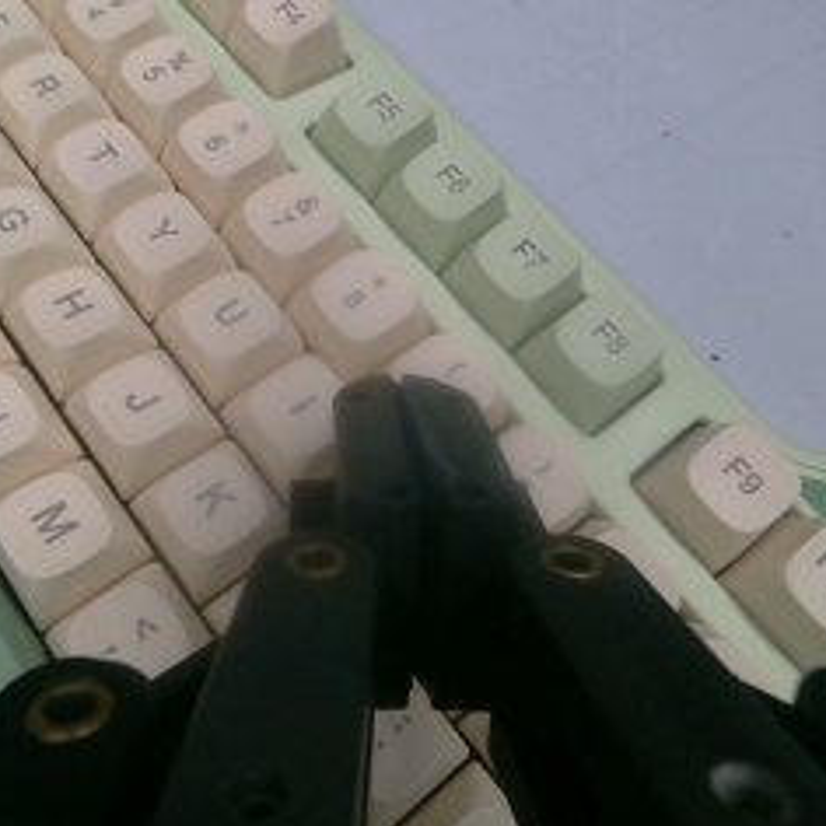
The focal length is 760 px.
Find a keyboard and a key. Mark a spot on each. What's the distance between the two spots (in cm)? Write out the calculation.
Keyboard: at (22, 243), depth ≈ 11.8 cm
Key: at (61, 533), depth ≈ 10.0 cm
Gap across the image ≈ 4.4 cm
Depth gap = 11.8 - 10.0 = 1.8 cm
Total distance = √(gap across the image² + depth gap²) = √(4.4² + 1.8²) = 4.8 cm
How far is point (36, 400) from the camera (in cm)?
11.0
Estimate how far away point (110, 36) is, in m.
0.14
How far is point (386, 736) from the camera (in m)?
0.09
